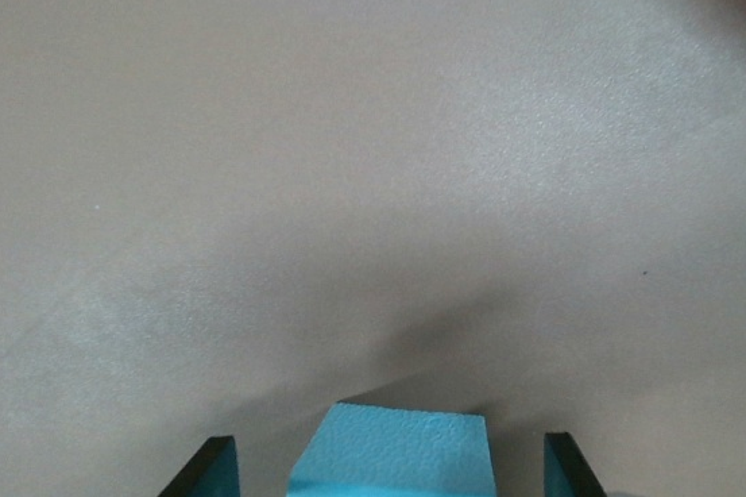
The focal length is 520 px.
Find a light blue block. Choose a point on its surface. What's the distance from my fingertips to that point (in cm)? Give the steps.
Where the fingertips would meet: pixel (392, 440), depth ≈ 16.4 cm
Light blue block: pixel (391, 488), depth ≈ 13.7 cm
Forward = object depth - fingertip depth = 13.7 - 16.4 = -2.7 cm
Right of the fingertips ≈ 0.2 cm
Down from the fingertips ≈ 0.3 cm
Total distance = sqrt(forward^2 + right^2 + down^2) = sqrt((-2.7)^2 + 0.2^2 + 0.3^2) = 2.7 cm
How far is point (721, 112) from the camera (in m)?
0.182
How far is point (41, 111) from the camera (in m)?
0.197
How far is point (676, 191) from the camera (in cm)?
18.5
